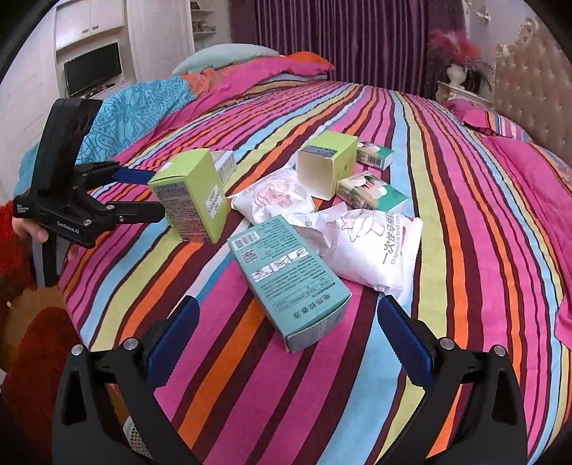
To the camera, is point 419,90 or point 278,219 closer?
point 278,219

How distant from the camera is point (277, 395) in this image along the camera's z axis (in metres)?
0.12

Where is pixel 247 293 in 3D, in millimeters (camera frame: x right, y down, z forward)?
(-36, 49, 177)

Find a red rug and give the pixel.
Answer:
(36, 351)

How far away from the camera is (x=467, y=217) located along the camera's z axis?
22.5 centimetres

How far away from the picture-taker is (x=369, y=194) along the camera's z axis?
0.721 feet

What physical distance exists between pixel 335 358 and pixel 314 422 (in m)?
0.05

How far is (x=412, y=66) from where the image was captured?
64.10 inches

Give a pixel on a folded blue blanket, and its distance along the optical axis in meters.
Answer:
[136,111], 0.424 meters

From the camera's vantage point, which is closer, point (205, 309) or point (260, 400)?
point (260, 400)

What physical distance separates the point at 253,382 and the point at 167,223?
0.21 m

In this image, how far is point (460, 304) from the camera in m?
0.15

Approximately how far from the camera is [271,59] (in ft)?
2.45

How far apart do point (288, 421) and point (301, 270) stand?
0.343 ft

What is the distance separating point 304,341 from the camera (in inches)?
5.00

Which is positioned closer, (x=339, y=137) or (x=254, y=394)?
(x=254, y=394)

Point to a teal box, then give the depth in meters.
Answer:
[289, 279], 0.129 meters

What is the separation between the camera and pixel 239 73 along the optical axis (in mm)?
653

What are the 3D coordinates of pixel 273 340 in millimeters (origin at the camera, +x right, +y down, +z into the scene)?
(-12, 77, 148)

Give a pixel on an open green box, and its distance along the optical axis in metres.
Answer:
(327, 166), 0.220 metres

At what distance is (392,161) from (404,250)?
222 mm
